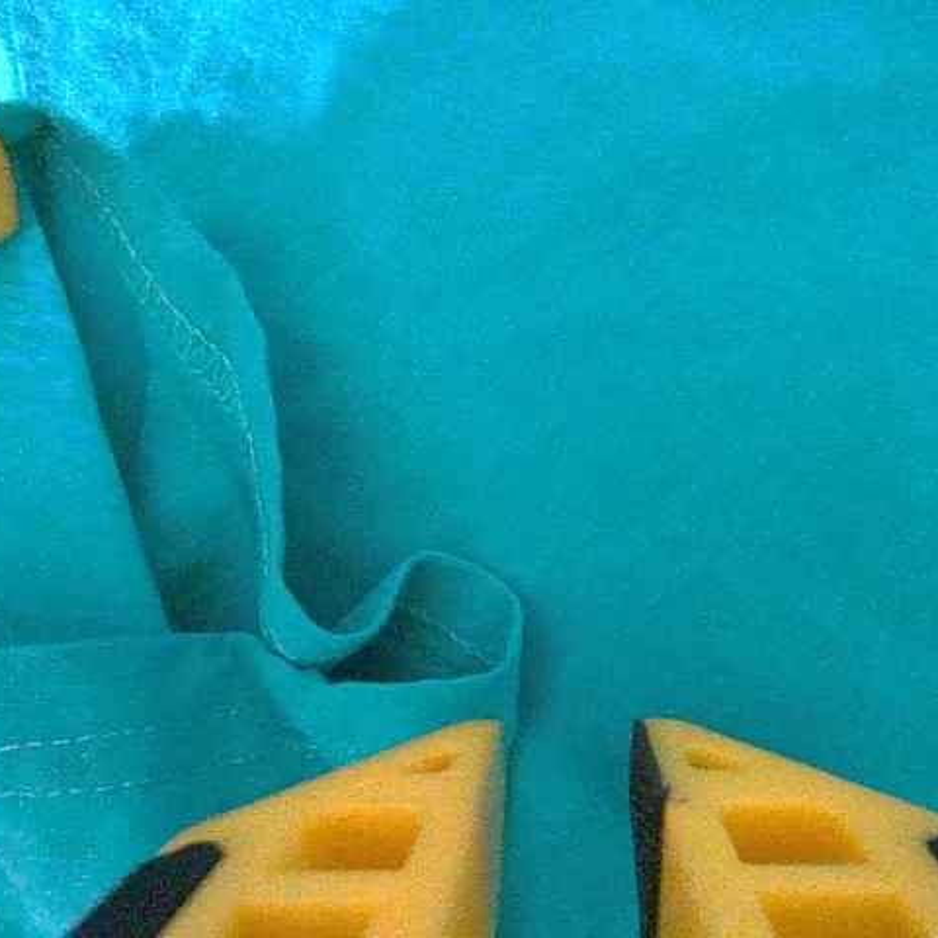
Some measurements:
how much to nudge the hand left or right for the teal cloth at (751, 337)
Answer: Right: 2.5 centimetres.
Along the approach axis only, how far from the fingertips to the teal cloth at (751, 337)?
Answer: Approximately 3.5 centimetres.
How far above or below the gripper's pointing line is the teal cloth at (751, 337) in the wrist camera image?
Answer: Up: 4.2 centimetres.
